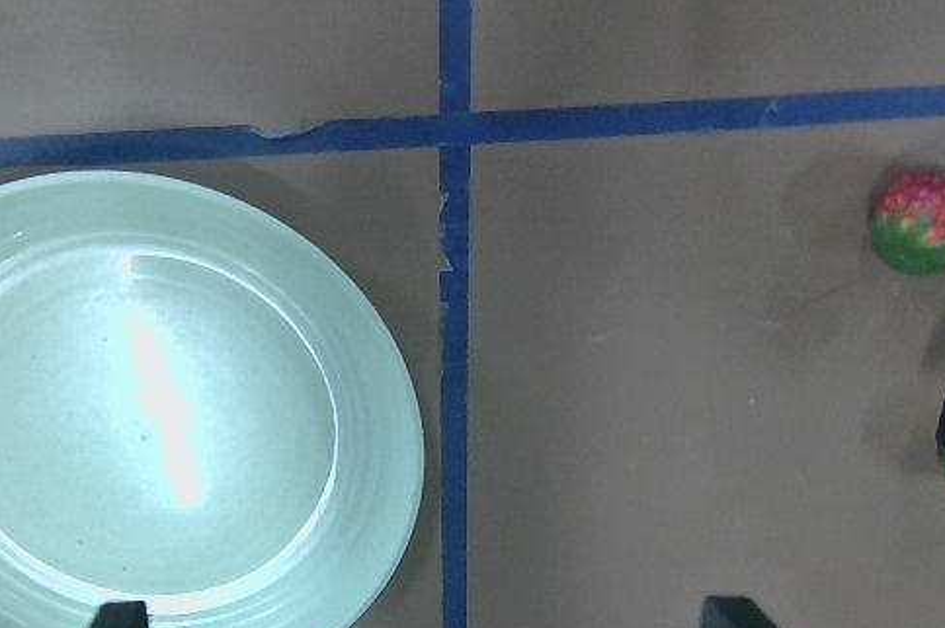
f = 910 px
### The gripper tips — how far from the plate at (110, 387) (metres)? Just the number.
0.187

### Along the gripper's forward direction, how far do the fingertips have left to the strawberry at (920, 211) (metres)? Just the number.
0.138

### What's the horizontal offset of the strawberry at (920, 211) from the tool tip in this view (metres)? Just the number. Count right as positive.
+0.157

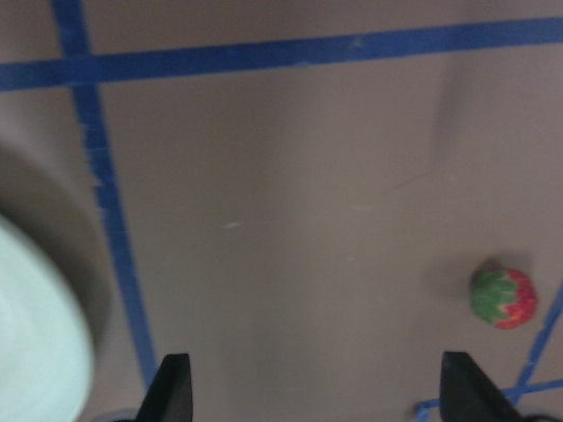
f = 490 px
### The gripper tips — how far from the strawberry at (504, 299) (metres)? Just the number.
0.131

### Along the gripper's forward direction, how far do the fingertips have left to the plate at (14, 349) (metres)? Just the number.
0.068

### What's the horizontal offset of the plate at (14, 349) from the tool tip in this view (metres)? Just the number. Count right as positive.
-0.140

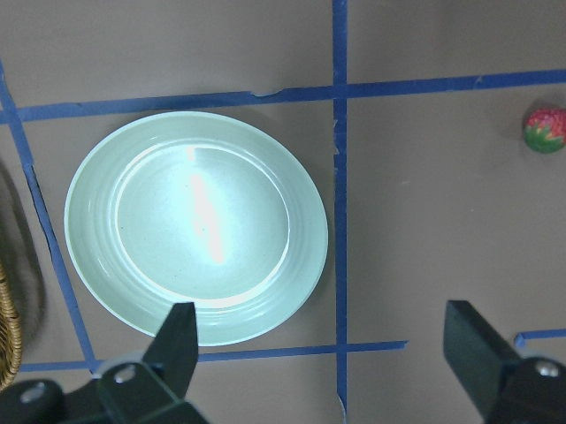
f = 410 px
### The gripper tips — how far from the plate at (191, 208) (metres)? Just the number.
0.191

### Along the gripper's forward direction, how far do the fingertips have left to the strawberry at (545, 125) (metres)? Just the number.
0.147

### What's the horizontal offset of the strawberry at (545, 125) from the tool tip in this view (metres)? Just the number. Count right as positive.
+0.162

